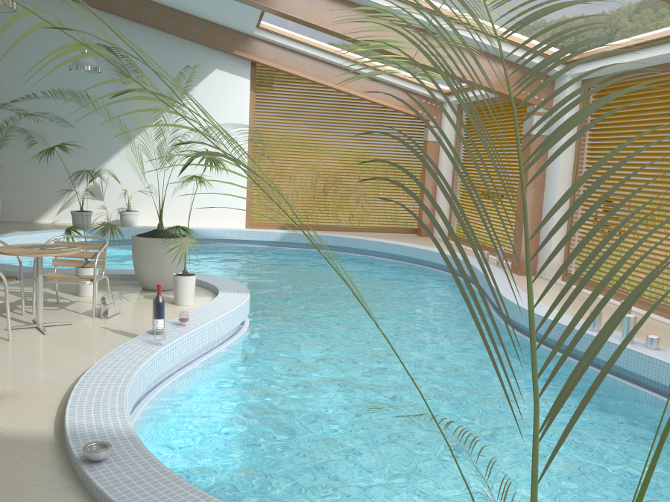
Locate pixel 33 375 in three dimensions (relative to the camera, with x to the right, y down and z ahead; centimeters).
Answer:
(-216, 89, 474)

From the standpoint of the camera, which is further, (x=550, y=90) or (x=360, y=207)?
(x=360, y=207)

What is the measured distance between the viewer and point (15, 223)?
1378 centimetres

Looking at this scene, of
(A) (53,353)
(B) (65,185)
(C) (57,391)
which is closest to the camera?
(C) (57,391)

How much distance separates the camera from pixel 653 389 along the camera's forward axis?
592cm

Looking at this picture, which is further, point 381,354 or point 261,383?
point 381,354

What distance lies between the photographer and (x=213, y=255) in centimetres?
1255

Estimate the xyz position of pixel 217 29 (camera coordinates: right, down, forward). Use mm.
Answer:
(-2429, -4604, 13768)

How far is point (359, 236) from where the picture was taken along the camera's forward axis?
14.7 metres

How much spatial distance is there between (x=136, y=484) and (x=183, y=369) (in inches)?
107

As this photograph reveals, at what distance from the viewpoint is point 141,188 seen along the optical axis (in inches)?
561

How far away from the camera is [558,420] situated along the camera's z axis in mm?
5088

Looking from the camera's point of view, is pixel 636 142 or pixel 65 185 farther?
pixel 65 185

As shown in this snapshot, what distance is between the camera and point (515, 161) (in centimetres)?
1227

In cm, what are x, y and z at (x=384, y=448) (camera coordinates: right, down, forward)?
(33, 133, 444)

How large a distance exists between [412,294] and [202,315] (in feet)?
13.5

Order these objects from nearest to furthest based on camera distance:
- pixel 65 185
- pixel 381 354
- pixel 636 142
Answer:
pixel 381 354
pixel 636 142
pixel 65 185

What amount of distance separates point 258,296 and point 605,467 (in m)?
5.59

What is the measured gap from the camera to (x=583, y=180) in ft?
3.83

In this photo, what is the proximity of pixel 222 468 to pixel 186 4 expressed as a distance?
10.9 m

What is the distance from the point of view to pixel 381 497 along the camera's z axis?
3.77m

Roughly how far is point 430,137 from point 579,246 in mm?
14139

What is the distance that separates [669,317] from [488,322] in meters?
2.08
